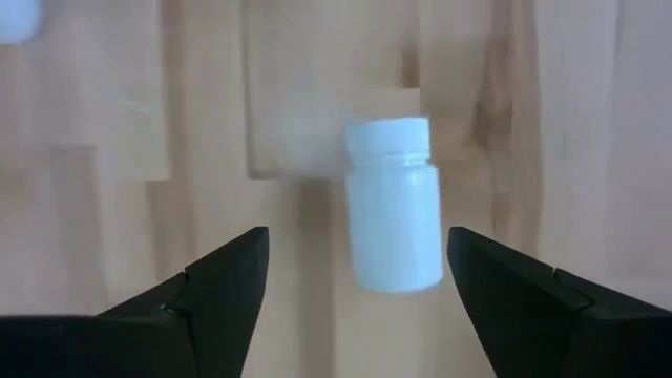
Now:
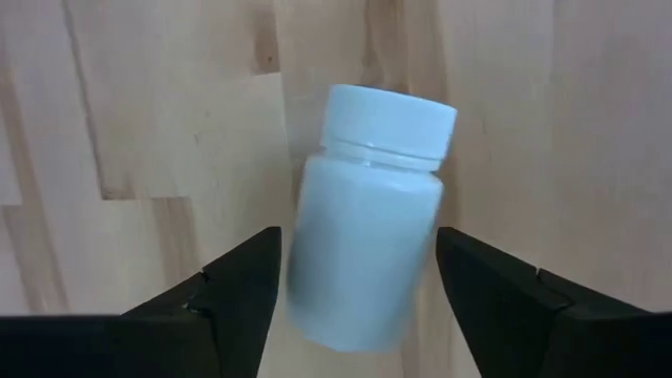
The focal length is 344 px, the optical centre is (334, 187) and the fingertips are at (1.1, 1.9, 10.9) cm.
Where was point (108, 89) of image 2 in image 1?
[269, 89]
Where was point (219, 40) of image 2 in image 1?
[373, 60]
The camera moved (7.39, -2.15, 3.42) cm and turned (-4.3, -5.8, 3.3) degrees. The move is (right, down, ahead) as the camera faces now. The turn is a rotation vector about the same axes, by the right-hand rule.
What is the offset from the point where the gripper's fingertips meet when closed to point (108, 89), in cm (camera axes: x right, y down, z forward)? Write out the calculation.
Same point in image 1: (269, 89)
Lens distortion: small
Corrected for the turn = (269, 89) rotated by (4.3, 5.8, -3.3) degrees = (297, 65)
Shift in x = 297 - 108 = 189 px
Pixels from centre = 297 - 334 = -37 px
Depth = (focal length × move right - pixels from centre × move ahead) / shift = (344 × 7.39 - (-37) × 3.42) / 189 = (2542.16 - (-126.54)) / 189 = 2668.7 / 189 = 14.1 cm
Right of the camera = (x - centre x) × depth / focal length = (108 - 334) × 14.1 / 344 = -9.3 cm
Down from the camera = (y - centre y) × depth / focal length = (89 - 187) × 14.1 / 344 = -4.0 cm
Offset = (right, down, depth) - fingertips = (-9.3, -4.0, 14.1) - (1.1, 1.9, 10.9) = (-10.4, -5.9, 3.2) cm
Is that point where the fingertips would close? no
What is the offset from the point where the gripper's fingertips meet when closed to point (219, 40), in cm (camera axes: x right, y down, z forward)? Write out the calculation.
Same point in image 1: (373, 60)
Lens distortion: small
Corrected for the turn = (373, 60) rotated by (4.3, 5.8, -3.3) degrees = (402, 24)
Shift in x = 402 - 219 = 183 px
Pixels from centre = 402 - 334 = 68 px
Depth = (focal length × move right - pixels from centre × move ahead) / shift = (344 × 7.39 - 68 × 3.42) / 183 = (2542.16 - 232.56) / 183 = 2309.6 / 183 = 12.6 cm
Right of the camera = (x - centre x) × depth / focal length = (219 - 334) × 12.6 / 344 = -4.2 cm
Down from the camera = (y - centre y) × depth / focal length = (40 - 187) × 12.6 / 344 = -5.4 cm
Offset = (right, down, depth) - fingertips = (-4.2, -5.4, 12.6) - (1.1, 1.9, 10.9) = (-5.3, -7.3, 1.7) cm
Is that point where the fingertips would close? no
